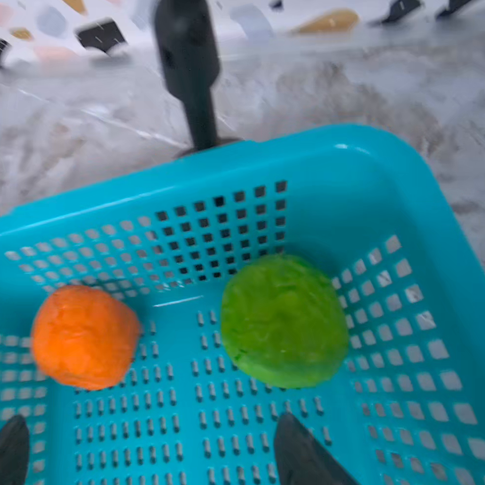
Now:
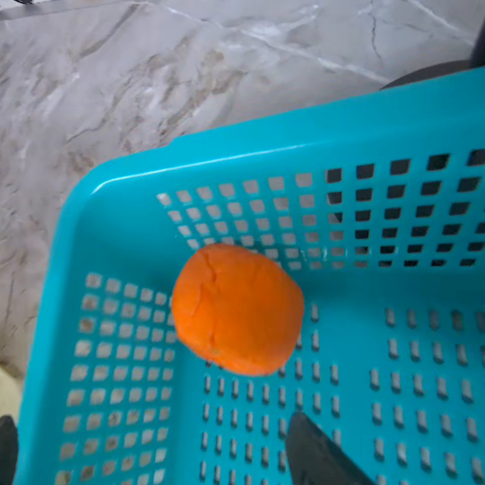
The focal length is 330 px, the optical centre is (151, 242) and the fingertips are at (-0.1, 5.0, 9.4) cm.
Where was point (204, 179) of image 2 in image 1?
[46, 235]
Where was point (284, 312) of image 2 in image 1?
[119, 332]
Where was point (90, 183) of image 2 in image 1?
out of view
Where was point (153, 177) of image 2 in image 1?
[1, 238]
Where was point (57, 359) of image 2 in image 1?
out of view
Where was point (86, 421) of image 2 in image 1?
out of view
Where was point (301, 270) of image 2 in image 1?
[136, 296]
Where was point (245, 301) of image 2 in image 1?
[85, 324]
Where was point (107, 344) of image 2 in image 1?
out of view
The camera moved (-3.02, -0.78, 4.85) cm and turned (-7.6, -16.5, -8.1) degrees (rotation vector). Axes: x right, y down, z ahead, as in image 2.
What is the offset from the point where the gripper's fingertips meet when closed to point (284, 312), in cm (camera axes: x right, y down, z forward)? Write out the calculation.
Match in image 1: (119, 332)
Lens distortion: small
Without the rotation = (119, 332) rotated by (7.6, 16.5, 8.1) degrees = (205, 288)
Shift in x = 205 - 284 = -79 px
Pixels from centre = 205 - 151 = 54 px
Depth = (focal length * move right - pixels from centre * move ahead) / shift = (330 * (-3.02) - 54 * 4.85) / (-79) = (-996.6 - 261.9) / (-79) = -1258.5 / (-79) = 15.9 cm
Right of the camera: about 6.4 cm
Down from the camera: about 3.1 cm
Offset = (right, down, depth) - fingertips = (6.4, 3.1, 15.9) - (-0.1, 5.0, 9.4) = (6.5, -1.9, 6.5) cm
Is that point where the fingertips would close? no
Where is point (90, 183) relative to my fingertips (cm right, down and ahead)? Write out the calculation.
Match in image 1: out of view, so can't triangulate
Depth: about 16.3 cm
Right of the camera: about -3.0 cm
Down from the camera: about -2.7 cm
Offset = (right, down, depth) - fingertips = (-3.0, -2.7, 16.3) - (-0.1, 5.0, 9.4) = (-2.9, -7.7, 6.9) cm
Is that point where the fingertips would close? no
